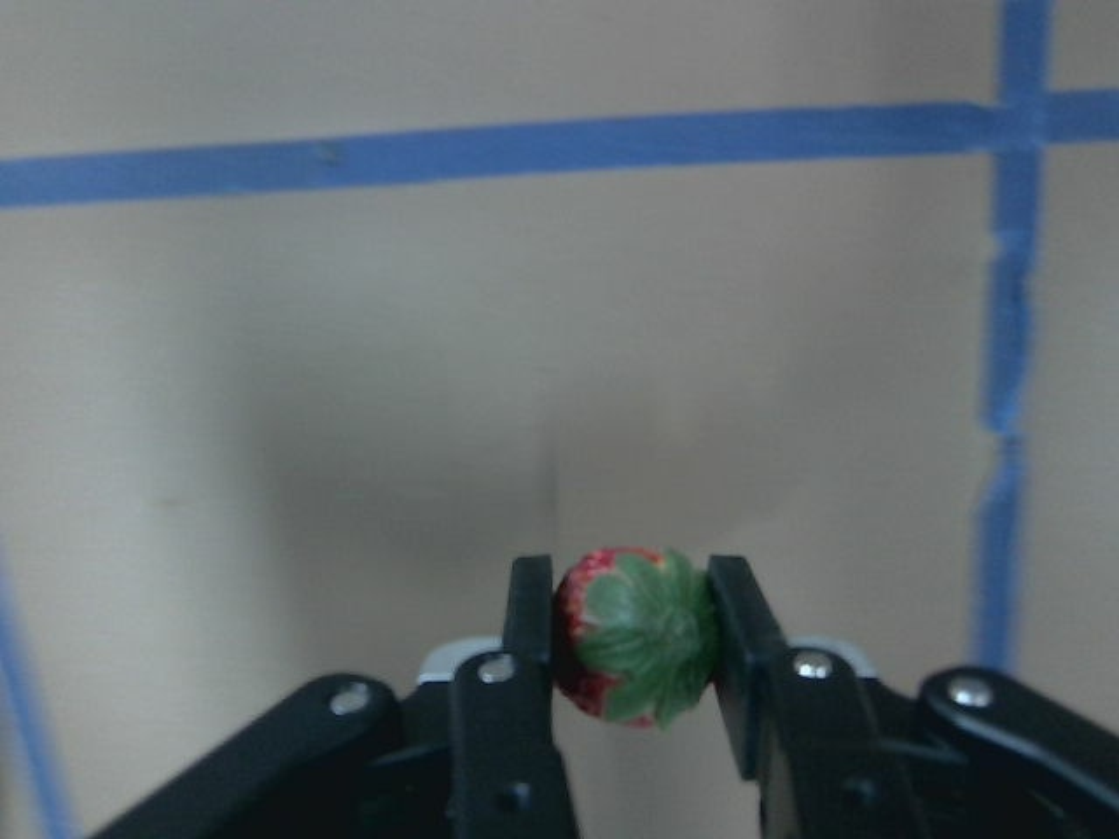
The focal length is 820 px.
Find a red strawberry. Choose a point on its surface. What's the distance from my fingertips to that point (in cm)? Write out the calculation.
Where the fingertips would meet: pixel (632, 614), depth ≈ 15.9 cm
Red strawberry: pixel (635, 637), depth ≈ 13.5 cm
Ahead = object depth - fingertip depth = 13.5 - 15.9 = -2.4 cm
Right of the fingertips ≈ -0.1 cm
Down from the fingertips ≈ -0.2 cm
Distance = √(ahead² + right² + down²) = √((-2.4)² + (-0.1)² + (-0.2)²) = 2.4 cm
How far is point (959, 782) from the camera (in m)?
0.100
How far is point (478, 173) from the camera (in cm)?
16.0
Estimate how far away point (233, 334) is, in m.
0.167
